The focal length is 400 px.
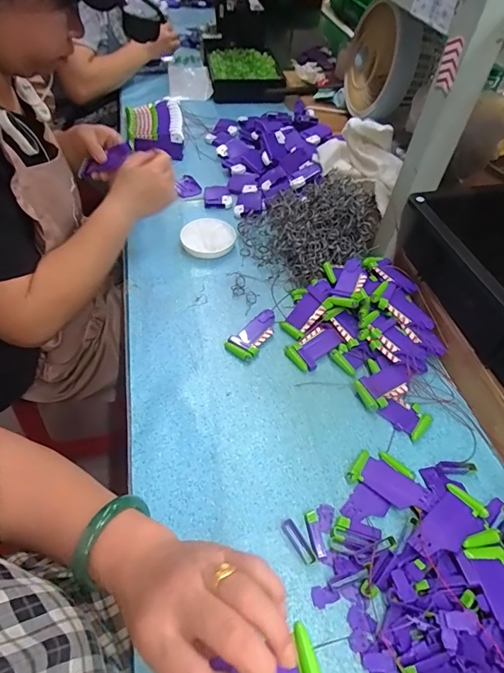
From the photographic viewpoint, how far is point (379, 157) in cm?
69.5

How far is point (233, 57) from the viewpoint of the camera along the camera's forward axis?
1.162 meters

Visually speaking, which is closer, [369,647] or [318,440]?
[369,647]

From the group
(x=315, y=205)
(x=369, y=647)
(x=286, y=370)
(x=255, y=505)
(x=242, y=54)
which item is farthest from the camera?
(x=242, y=54)

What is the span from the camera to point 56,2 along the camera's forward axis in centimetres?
45.5

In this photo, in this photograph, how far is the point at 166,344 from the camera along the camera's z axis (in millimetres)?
552

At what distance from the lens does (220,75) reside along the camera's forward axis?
1115 millimetres

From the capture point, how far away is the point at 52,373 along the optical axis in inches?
27.93

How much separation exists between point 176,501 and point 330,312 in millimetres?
313

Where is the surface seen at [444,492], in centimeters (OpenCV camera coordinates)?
(20.7, 16.7, 43.0)

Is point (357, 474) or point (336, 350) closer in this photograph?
point (357, 474)

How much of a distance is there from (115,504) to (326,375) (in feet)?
1.019

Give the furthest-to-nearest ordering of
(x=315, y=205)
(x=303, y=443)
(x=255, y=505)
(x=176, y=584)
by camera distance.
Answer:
(x=315, y=205) > (x=303, y=443) > (x=255, y=505) > (x=176, y=584)

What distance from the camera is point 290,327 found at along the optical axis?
1.872ft

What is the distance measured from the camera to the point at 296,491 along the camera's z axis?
43.9cm

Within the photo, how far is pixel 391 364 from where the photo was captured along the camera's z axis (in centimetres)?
52.5

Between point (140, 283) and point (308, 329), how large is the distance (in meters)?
0.272

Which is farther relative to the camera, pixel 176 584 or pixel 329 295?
pixel 329 295

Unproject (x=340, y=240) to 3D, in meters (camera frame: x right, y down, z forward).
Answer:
(0.139, -0.151, 0.632)

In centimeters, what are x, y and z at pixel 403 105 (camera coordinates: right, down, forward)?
(29.0, -44.4, 77.1)

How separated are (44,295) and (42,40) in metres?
0.306

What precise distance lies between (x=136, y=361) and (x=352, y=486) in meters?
0.311

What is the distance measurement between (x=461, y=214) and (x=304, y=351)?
11.86 inches
